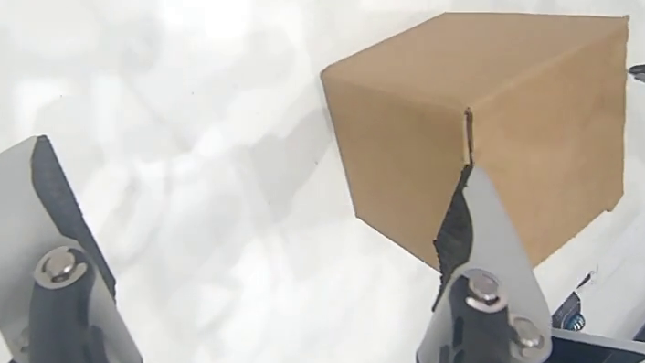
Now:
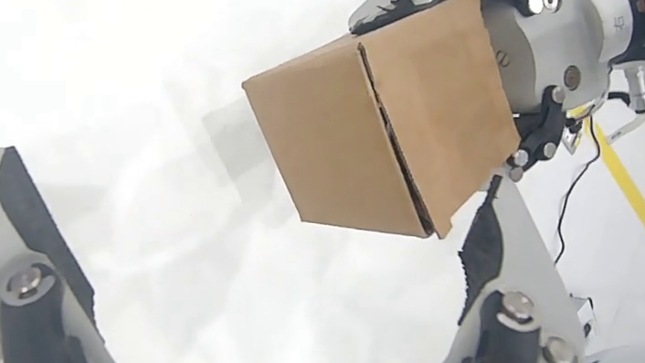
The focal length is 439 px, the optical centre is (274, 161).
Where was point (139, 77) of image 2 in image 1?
out of view
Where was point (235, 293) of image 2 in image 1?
[340, 260]
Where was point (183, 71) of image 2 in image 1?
out of view
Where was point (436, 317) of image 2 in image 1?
hidden
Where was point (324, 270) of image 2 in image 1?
hidden
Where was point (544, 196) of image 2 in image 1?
hidden
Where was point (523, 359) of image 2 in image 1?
on the gripper
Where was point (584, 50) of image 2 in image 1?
out of view
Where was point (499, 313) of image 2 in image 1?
on the gripper
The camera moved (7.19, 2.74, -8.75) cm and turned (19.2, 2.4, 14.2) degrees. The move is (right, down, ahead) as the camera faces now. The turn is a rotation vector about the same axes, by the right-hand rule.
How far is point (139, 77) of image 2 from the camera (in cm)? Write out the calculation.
In image 1: out of view, so can't triangulate
Estimated depth: about 27.3 cm
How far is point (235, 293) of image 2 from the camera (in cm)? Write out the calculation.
In image 1: (340, 260)
Lens distortion: small
Corrected for the turn = (340, 260) rotated by (-19.2, -2.4, -14.2) degrees = (374, 410)
Parallax in x = 374 - 235 = 139 px
Pixels from centre = 374 - 274 = 100 px
Depth = (focal length * move right - pixels from centre * move ahead) / parallax = (439 * 7.19 - 100 * (-8.75)) / 139 = (3156.41 - (-875)) / 139 = 4031.41 / 139 = 29.0 cm
